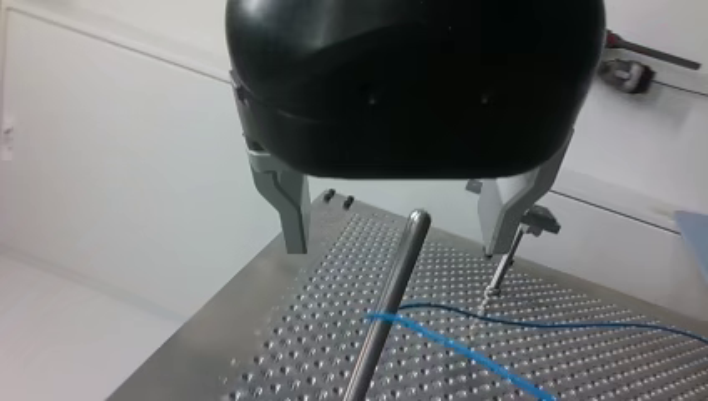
Which is nearer to the camera, would you say: the spot at pixel column 401, row 254 or the spot at pixel column 480, row 314?
(1) the spot at pixel column 401, row 254 (2) the spot at pixel column 480, row 314
=> 1
So how far away from us is the upright post @ column 384, row 306 in this picture?
(1) 10.6 inches (2) 20.8 inches
=> 1
Quick one: depth of the spot at pixel column 623, row 147?
(1) 50.9 inches (2) 84.4 inches (3) 18.5 inches (4) 30.6 inches
=> 1
Roughly how far is the upright post @ column 384, row 306 from the spot at pixel column 164, row 189 in the actual scene?
(1) 22.5 inches (2) 47.7 inches (3) 100.8 inches
=> 2
Roughly how far is the spot at pixel column 401, row 254 from the spot at pixel column 623, row 147 in the actual scene?
(1) 33.2 inches (2) 48.6 inches
=> 2
